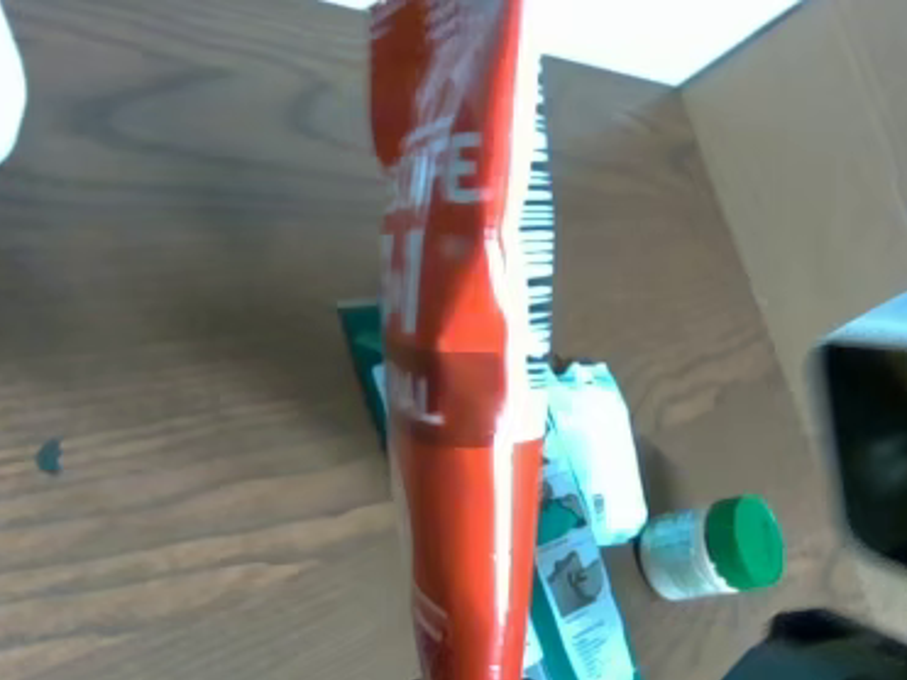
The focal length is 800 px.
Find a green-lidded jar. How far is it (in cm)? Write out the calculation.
Location: (712, 551)
Opposite edges: (642, 563), (781, 536)
Size in pixels = √((781 − 642)² + (563 − 536)²) = 142 px
Physical size ≈ 10.1 cm
Depth = focal length × physical size / size in pixels = 800 × 10.1 / 142 = 56.9 cm
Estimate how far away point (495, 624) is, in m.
0.063
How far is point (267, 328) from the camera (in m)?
0.430
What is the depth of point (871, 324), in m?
0.122
